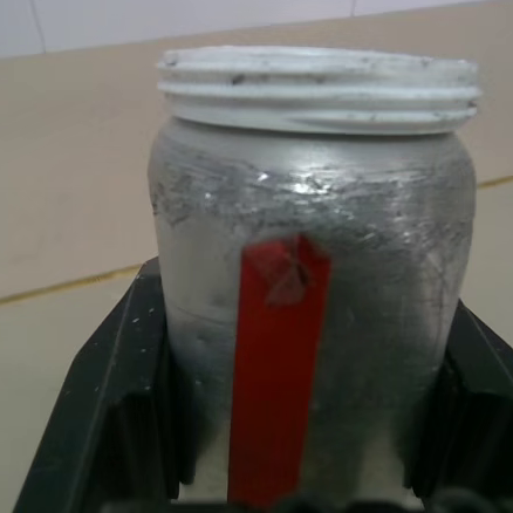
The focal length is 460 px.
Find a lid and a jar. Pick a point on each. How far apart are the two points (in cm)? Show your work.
Lid: at (273, 88), depth ≈ 5.4 cm
Jar: at (328, 144), depth ≈ 5.5 cm
Offset across the image ≈ 0.9 cm
Depth offset = 5.5 - 5.4 = 0.1 cm
Distance = sqrt(offset across the image^2 + depth offset^2) = sqrt(0.9^2 + 0.1^2) = 0.9 cm
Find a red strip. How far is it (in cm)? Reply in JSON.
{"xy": [265, 474], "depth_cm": 6.1}
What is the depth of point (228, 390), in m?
0.061
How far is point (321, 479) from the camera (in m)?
0.063
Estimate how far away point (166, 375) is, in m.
0.063
